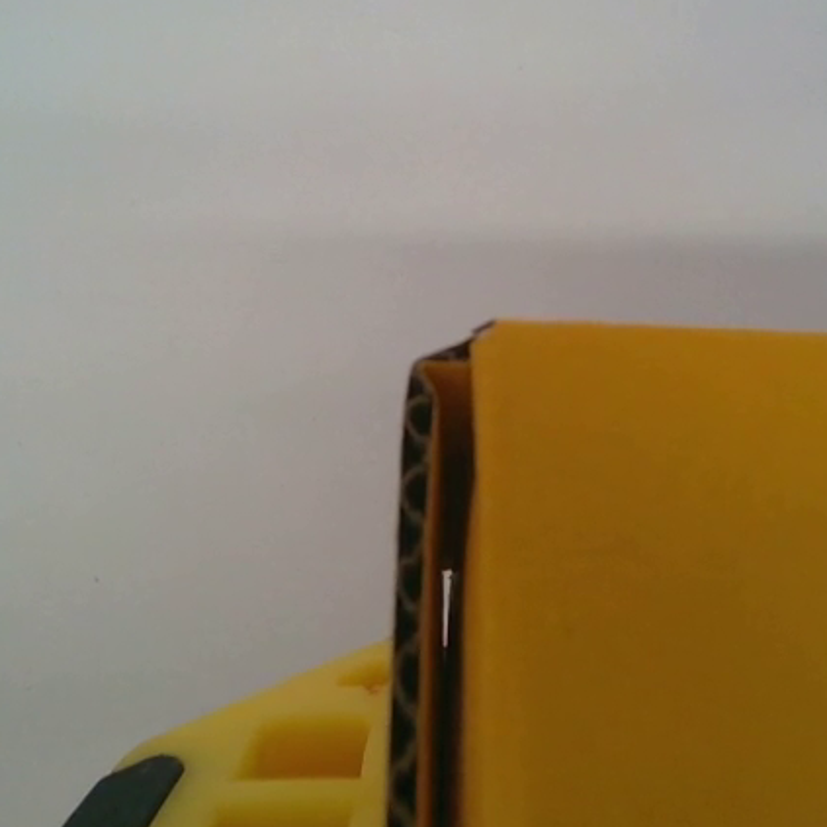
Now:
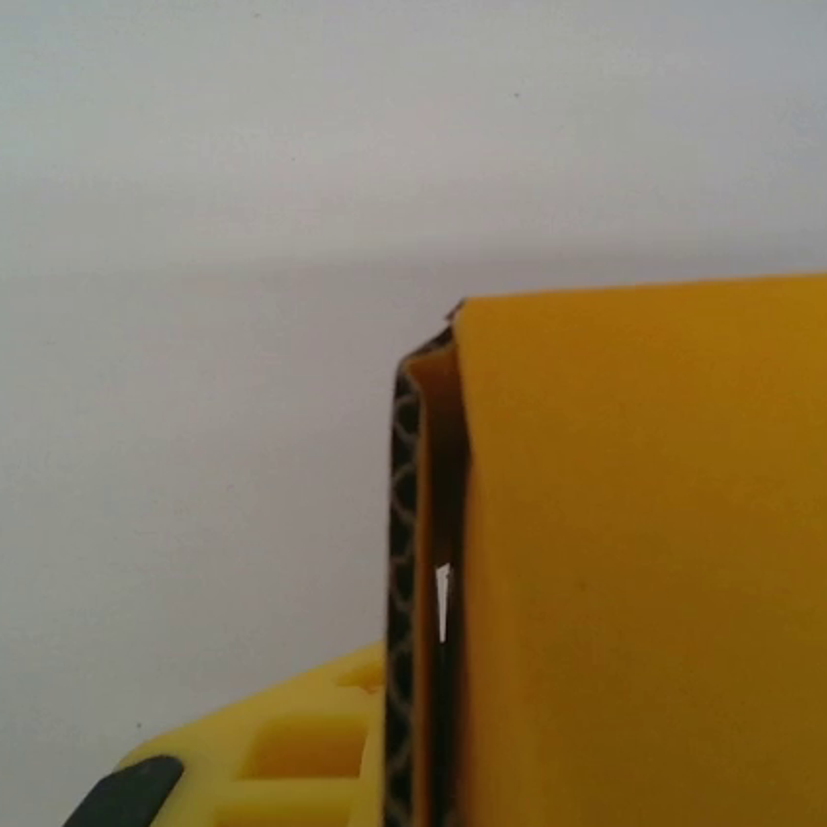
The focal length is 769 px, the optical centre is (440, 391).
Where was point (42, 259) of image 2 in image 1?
[285, 176]
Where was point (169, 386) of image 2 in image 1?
[414, 314]
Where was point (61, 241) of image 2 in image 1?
[304, 158]
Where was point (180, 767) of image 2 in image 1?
on the gripper
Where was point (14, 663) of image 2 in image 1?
[270, 587]
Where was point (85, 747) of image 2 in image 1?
hidden
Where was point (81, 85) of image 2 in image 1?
out of view
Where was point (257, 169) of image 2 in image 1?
[499, 84]
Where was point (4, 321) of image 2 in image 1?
[252, 239]
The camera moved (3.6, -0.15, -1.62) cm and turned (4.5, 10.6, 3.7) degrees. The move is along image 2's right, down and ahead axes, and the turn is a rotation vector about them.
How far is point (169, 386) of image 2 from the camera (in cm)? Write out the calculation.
Match in image 1: (414, 314)
Lens distortion: small
Without the rotation = (414, 314) rotated by (-4.5, -10.6, -3.7) degrees = (266, 380)
Parallax in x = 266 − 169 = 97 px
Pixels from centre = 266 − 440 = -174 px
Depth = (focal length × move right − pixels from centre × move ahead) / parallax = (769 × 3.6 − (-174) × (-1.62)) / 97 = (2768.4 − 281.88) / 97 = 2486.52 / 97 = 25.6 cm
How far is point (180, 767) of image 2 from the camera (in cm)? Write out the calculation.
Match in image 1: it moves with the camera, so can't triangulate
Depth by eye ≈ 6.2 cm
